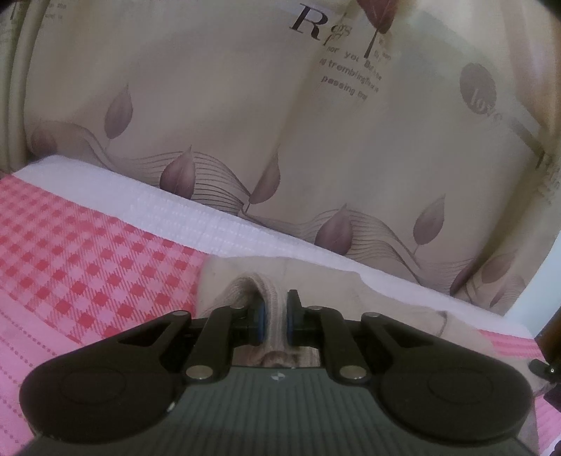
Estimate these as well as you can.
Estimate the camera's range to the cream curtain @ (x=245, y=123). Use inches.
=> 12.3
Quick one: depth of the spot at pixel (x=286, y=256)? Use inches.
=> 13.2
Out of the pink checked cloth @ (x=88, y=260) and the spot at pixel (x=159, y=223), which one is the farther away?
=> spot at pixel (x=159, y=223)
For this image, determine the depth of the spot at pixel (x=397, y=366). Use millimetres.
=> 58
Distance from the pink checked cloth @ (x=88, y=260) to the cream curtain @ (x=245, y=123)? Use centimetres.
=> 25.0
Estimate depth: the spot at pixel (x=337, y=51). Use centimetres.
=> 21.1
